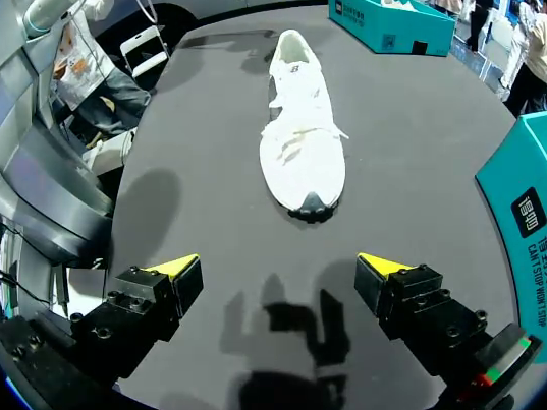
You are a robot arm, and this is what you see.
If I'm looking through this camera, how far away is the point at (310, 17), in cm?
The point at (310, 17) is at a depth of 59.5 cm.
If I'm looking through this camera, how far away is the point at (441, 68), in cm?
The point at (441, 68) is at a depth of 36.6 cm.
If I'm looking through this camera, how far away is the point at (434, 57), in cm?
The point at (434, 57) is at a depth of 39.3 cm.
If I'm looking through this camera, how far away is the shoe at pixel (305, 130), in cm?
The shoe at pixel (305, 130) is at a depth of 22.5 cm.
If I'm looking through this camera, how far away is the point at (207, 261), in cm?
The point at (207, 261) is at a depth of 25.5 cm.
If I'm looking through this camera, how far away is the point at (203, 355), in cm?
The point at (203, 355) is at a depth of 20.1 cm.
